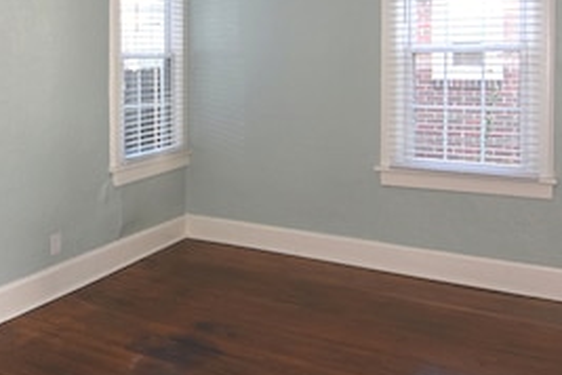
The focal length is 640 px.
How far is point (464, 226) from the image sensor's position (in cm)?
442

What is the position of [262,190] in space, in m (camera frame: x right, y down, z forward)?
(-0.17, 0.01, 4.95)

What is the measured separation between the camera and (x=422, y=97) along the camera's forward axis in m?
4.39

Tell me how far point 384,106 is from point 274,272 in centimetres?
135

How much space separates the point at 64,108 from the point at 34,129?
0.27 meters

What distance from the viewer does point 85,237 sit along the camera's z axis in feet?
13.5

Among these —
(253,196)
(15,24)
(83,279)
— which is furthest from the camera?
(253,196)

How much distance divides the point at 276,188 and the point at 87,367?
2.22 m

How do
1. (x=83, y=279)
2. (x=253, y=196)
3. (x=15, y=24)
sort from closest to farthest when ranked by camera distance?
1. (x=15, y=24)
2. (x=83, y=279)
3. (x=253, y=196)

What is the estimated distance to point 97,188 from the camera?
4170mm

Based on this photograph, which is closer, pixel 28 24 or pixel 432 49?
pixel 28 24

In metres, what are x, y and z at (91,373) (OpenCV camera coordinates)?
(-0.89, 0.86, 3.00)

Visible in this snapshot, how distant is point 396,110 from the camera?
4.47 m

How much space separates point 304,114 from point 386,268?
1.18 metres

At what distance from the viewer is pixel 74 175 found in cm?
395

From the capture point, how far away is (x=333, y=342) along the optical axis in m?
3.52

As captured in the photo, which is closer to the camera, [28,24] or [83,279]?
[28,24]

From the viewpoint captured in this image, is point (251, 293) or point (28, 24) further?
point (251, 293)

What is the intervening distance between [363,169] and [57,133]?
210 cm

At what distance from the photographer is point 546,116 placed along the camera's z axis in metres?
4.09

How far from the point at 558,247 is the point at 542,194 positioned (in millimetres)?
321

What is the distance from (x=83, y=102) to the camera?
3.94 meters

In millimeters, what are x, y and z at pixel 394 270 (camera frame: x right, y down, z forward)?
(720, 529, 4623)
